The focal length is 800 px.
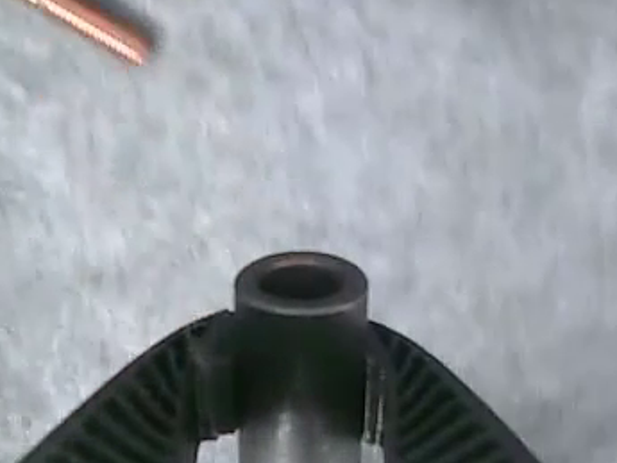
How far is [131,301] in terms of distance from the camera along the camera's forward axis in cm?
24.1

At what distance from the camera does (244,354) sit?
4.68 inches

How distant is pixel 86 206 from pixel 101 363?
0.052 m

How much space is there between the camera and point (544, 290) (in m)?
0.232

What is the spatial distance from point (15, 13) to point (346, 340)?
14.0 cm

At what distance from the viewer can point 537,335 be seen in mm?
239

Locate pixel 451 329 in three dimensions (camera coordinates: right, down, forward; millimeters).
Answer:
(43, 29, 240)

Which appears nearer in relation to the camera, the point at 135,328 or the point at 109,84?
the point at 109,84

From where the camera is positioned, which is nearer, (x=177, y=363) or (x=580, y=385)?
(x=177, y=363)

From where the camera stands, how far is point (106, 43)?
20.2cm

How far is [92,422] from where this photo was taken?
102mm

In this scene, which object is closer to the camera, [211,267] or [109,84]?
[109,84]

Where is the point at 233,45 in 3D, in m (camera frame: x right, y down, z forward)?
(-0.019, -0.048, 0.208)

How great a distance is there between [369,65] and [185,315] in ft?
0.304

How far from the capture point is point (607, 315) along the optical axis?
0.770 ft

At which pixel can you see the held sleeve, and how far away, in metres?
[295, 433], 0.119 metres

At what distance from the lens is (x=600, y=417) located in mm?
250

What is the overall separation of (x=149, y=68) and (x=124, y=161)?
0.090 ft
